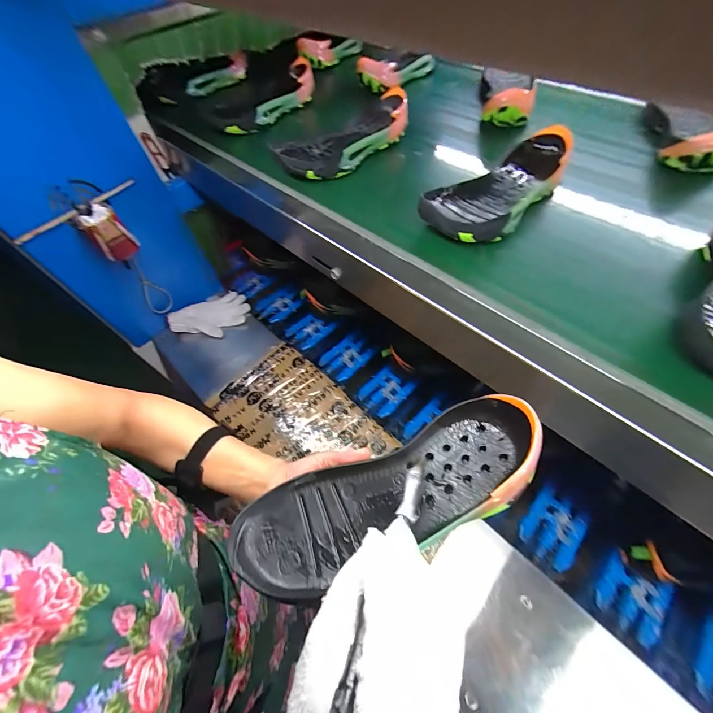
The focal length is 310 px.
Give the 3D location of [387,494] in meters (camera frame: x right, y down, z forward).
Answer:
(0.028, 0.126, 0.287)

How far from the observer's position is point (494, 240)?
41.1cm

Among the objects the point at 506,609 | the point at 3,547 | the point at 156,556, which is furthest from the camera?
the point at 506,609

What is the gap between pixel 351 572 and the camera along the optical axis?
204mm

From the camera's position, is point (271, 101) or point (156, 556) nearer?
point (156, 556)

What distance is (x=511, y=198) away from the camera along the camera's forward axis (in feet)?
1.456

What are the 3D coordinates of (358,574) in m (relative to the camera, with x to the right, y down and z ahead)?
(0.001, 0.140, 0.202)

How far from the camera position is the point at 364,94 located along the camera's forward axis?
69.3 cm

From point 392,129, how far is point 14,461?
0.643m

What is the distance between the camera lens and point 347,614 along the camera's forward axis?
0.189 metres

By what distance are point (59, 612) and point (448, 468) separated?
0.268 metres

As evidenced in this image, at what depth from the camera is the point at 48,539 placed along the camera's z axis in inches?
6.62

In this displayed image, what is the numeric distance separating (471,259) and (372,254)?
129mm

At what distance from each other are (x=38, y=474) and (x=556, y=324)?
45.4 centimetres

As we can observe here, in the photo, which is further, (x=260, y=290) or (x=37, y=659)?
(x=260, y=290)

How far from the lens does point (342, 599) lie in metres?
0.196

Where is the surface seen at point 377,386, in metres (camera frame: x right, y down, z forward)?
(0.050, 0.074, 0.767)

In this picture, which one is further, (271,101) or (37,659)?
(271,101)

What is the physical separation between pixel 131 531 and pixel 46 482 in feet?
0.203

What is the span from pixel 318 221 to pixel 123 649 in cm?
47.1

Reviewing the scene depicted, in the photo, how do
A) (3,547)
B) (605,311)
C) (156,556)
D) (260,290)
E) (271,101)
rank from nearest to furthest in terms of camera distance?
(3,547), (156,556), (605,311), (271,101), (260,290)

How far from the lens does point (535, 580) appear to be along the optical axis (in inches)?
21.08

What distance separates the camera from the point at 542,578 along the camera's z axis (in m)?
0.533
